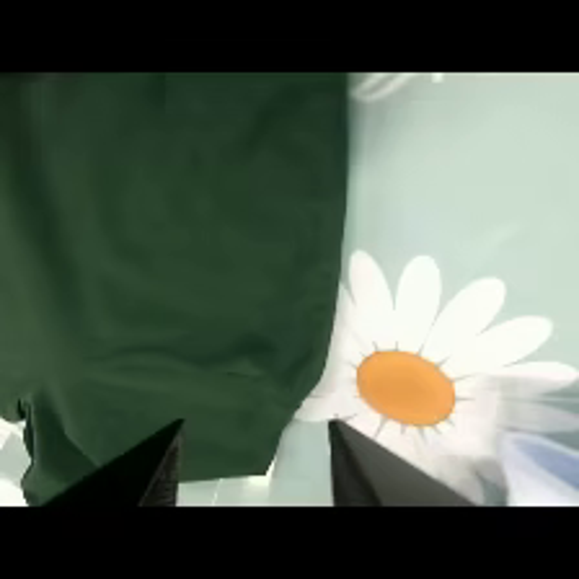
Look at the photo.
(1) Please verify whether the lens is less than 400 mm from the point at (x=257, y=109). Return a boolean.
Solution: True
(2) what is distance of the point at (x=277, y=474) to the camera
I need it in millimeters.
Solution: ~329 mm
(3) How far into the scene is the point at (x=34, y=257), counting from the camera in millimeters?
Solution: ~294 mm
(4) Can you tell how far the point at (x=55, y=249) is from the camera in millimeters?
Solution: ~287 mm
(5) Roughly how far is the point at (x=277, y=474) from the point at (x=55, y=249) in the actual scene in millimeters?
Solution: ~168 mm
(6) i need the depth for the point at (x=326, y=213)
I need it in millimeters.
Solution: ~211 mm
